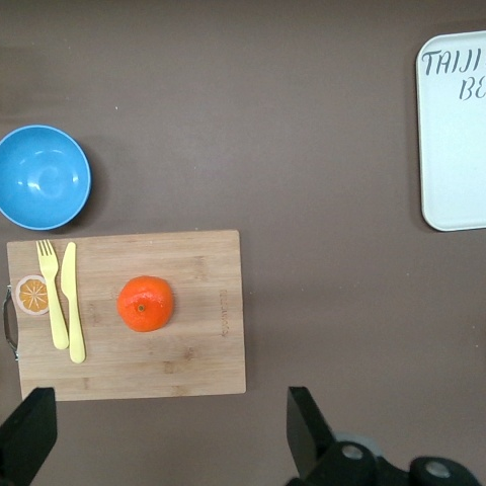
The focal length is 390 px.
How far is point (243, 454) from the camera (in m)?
0.59
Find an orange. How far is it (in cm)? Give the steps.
Pixel: (146, 301)
Endpoints: (117, 303), (173, 303)
Size in pixels = 173 - 117 = 56 px
True size: about 7.2 cm
Depth = focal length * true size / size in pixels = 390 * 7.2 / 56 = 50.1 cm
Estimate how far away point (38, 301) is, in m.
0.56
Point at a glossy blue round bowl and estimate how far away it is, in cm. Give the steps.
Pixel: (37, 167)
Endpoints: (39, 125), (39, 229)
Size in pixels = 229 - 125 = 104 px
True size: about 13.5 cm
Depth = focal length * true size / size in pixels = 390 * 13.5 / 104 = 50.6 cm
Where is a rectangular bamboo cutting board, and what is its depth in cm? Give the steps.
Pixel: (192, 356)
Endpoints: (17, 321), (242, 311)
Size in pixels = sqrt((242 - 17)^2 + (321 - 311)^2) = 225 px
True size: about 32.4 cm
Depth = focal length * true size / size in pixels = 390 * 32.4 / 225 = 56.2 cm
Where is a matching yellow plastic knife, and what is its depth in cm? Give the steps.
Pixel: (69, 282)
Endpoints: (66, 248), (77, 362)
Size in pixels = sqrt((77 - 66)^2 + (362 - 248)^2) = 115 px
True size: about 16.6 cm
Depth = focal length * true size / size in pixels = 390 * 16.6 / 115 = 56.3 cm
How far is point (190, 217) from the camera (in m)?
0.56
